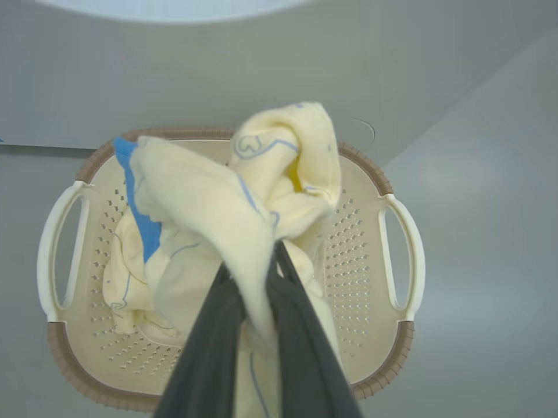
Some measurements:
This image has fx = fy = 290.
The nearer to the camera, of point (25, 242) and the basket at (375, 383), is the basket at (375, 383).
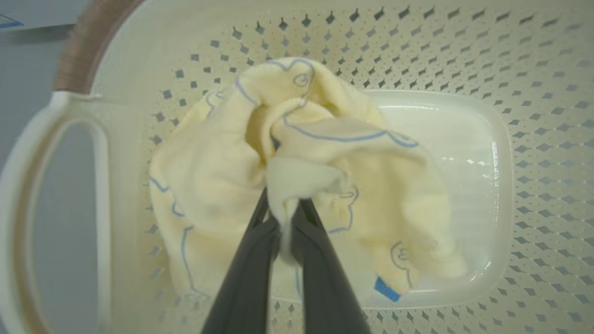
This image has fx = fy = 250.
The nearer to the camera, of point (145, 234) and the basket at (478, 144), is point (145, 234).
